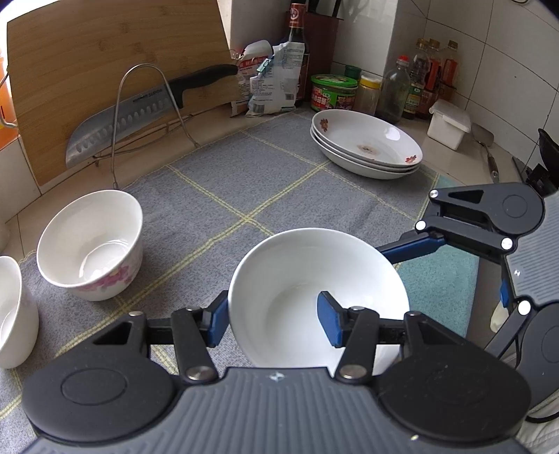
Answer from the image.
Calculate the distance from point (411, 139) to point (83, 278). [cm]
roughly 49cm
Measure how far point (197, 344) and point (442, 218) are from each other. [cm]
Around 15cm, point to point.
Find the depth of point (442, 218). [cm]
Looks like 14cm.
Estimate the true distance between point (278, 162) and point (283, 225). [cm]
12cm or so.
i need the depth for point (283, 225)
[cm]
Around 27cm.
More than 50cm between the camera and point (278, 162)?
no
Looking at this photo, what's the depth of point (411, 139) in cm?
37cm from the camera.
How far is point (197, 344) from where the picture was taken in cm?
I'd estimate 8cm.
